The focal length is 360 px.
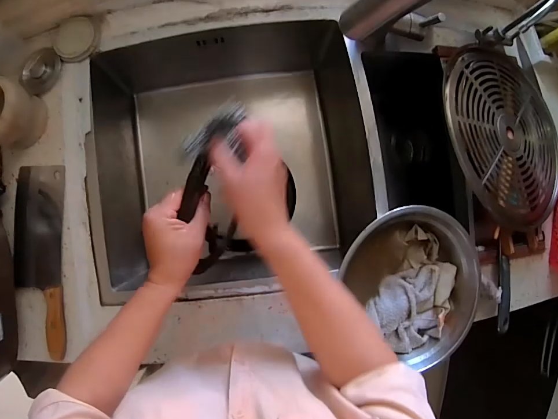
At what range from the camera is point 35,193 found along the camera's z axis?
0.466 meters

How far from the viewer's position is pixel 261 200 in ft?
1.128

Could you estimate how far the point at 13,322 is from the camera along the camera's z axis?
0.404m

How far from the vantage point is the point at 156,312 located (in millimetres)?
345

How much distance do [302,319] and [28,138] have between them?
475 mm

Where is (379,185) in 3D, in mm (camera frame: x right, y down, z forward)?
(152, -37, 517)

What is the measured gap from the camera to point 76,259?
1.538ft

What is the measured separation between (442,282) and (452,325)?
7.2cm

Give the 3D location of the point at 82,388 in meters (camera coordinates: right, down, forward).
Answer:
(-0.197, 0.188, 0.294)

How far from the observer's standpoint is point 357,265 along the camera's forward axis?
49.3 centimetres

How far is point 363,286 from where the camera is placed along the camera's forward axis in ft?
1.638

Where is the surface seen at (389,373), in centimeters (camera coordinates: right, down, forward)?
(11.9, 15.6, 31.6)

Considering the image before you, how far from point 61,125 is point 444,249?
0.615 m

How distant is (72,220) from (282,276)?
33.9 centimetres

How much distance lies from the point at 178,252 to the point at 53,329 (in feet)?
0.961

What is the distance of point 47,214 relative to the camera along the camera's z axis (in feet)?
1.521

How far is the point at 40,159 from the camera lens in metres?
0.468

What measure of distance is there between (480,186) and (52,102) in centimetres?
68.5
